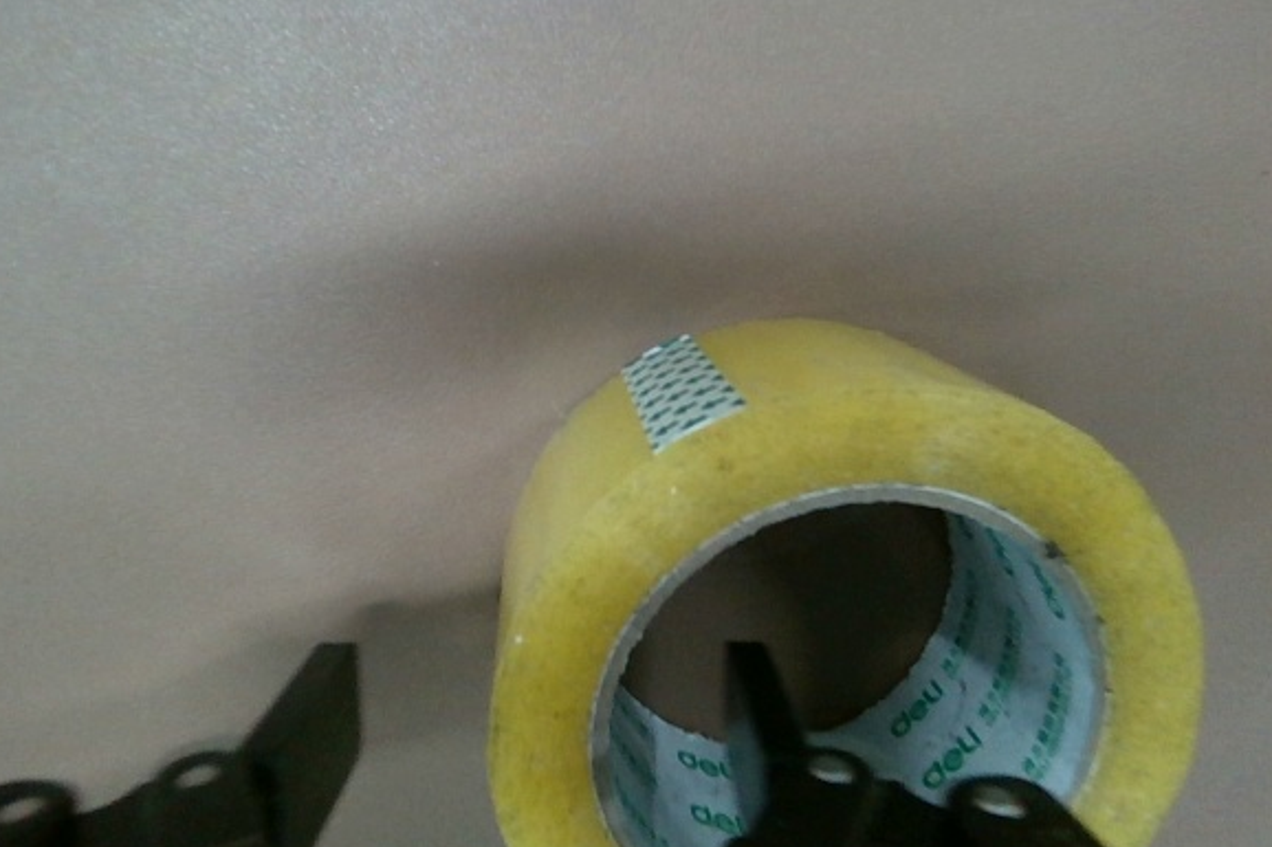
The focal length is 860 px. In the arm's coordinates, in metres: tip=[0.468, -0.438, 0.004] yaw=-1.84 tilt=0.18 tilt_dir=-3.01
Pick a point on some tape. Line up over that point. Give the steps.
Tape: at (742, 436)
Where the gripper would land: (540, 679)
Gap right in the image ≈ 0.029 m
Gap up in the image ≈ 0.062 m
Image right, in the arm's axes = (cos(yaw), sin(yaw)) = (cos(-1.84), sin(-1.84)) = (-0.266, -0.964)
Image up, in the arm's axes = (-sin(yaw), cos(yaw)) = (0.964, -0.266)
Move = gap right * image right + gap up * image up = 0.029 * (-0.266, -0.964) + 0.062 * (0.964, -0.266) = (0.052, -0.044) m
Target = tip + move = (0.468, -0.438) + (0.052, -0.044) = (0.520, -0.482) m
Length of the move = sqrt(0.052^2 + (-0.044)^2) = 0.068 m
Lined up before moving (within 0.02 m)? 0.068 >= 0.02, so no
